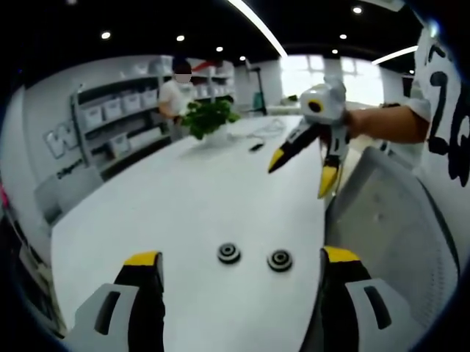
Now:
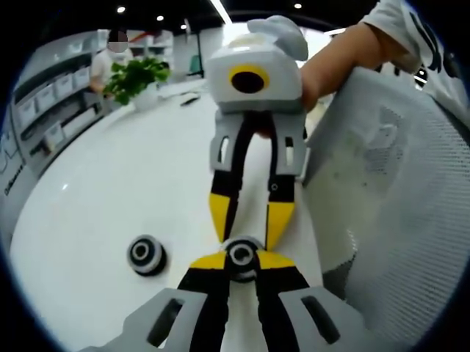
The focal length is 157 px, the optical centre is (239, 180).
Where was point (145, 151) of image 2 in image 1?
[225, 189]
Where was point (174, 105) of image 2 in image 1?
[243, 148]
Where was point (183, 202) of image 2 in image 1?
[252, 229]
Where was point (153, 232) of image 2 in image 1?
[233, 242]
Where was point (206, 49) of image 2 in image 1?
[266, 82]
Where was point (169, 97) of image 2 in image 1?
[237, 137]
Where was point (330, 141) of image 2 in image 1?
[346, 200]
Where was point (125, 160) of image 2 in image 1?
[209, 192]
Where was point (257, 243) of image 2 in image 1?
[288, 253]
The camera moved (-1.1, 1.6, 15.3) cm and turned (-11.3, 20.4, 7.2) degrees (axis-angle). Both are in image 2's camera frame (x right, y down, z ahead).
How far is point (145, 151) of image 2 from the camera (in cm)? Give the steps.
In image 1: (225, 189)
Lens distortion: too large to triangulate
Depth by eye ≈ 30.1 cm
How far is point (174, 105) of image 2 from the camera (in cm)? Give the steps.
In image 1: (243, 148)
Lens distortion: too large to triangulate
Depth by eye ≈ 59.4 cm
